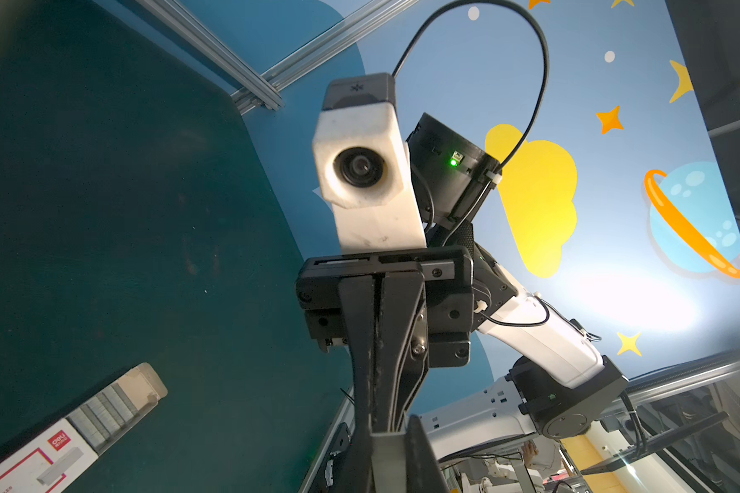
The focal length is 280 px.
gap fingertips the strip - 0.020 m
